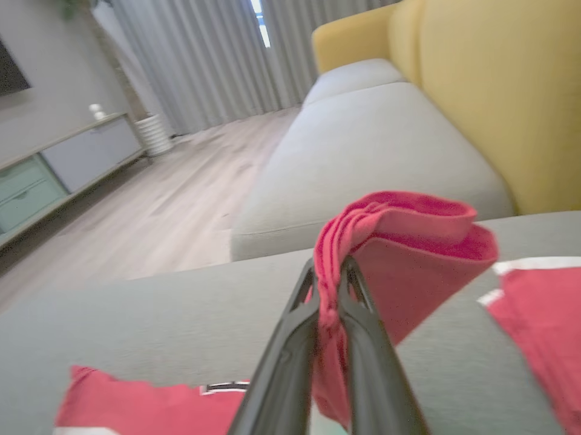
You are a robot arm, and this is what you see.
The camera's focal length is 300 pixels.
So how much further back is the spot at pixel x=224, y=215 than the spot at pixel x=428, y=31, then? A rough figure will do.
about 0.5 metres
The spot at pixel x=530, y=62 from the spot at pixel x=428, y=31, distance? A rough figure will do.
about 0.8 metres
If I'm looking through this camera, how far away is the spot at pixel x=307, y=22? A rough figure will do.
about 3.1 metres
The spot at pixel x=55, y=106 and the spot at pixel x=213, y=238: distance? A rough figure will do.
about 2.2 metres
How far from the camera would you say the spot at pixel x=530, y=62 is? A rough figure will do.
about 0.4 metres
